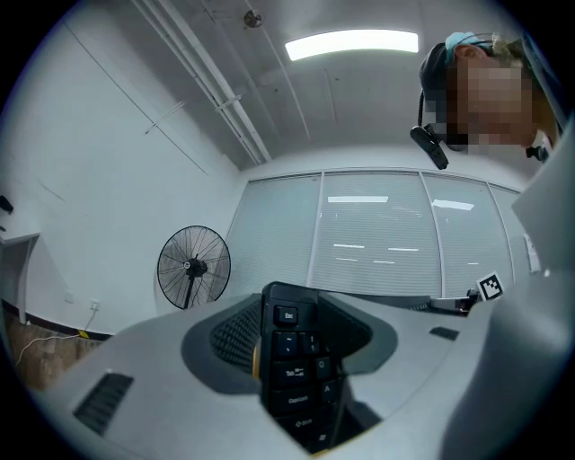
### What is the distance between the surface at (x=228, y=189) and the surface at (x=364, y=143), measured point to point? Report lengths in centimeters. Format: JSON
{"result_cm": 157.1}

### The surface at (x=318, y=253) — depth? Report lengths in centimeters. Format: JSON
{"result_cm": 97.4}

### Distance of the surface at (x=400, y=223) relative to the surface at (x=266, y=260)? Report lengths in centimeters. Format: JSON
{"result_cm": 108.7}

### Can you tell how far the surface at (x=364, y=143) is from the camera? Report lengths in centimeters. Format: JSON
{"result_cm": 117.3}

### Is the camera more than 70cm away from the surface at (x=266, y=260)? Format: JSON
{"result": true}

